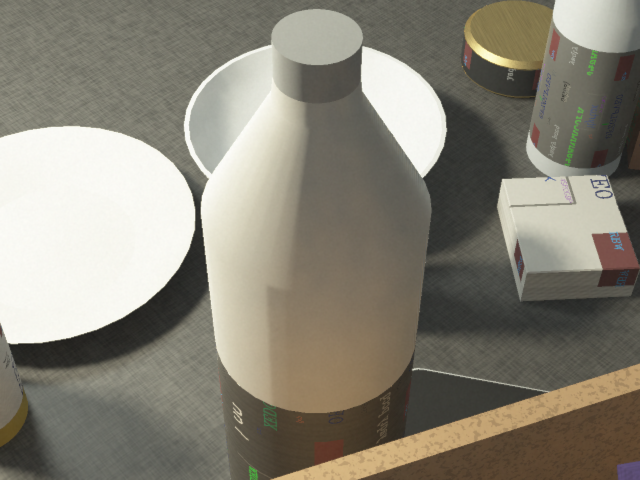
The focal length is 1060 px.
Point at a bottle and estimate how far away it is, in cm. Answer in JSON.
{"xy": [314, 262], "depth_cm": 37.1}
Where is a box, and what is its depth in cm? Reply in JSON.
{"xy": [566, 238], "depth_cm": 67.0}
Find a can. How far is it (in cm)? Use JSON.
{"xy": [506, 47], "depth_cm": 79.1}
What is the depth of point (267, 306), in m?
0.387
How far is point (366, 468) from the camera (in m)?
0.342
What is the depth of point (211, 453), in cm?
59.6
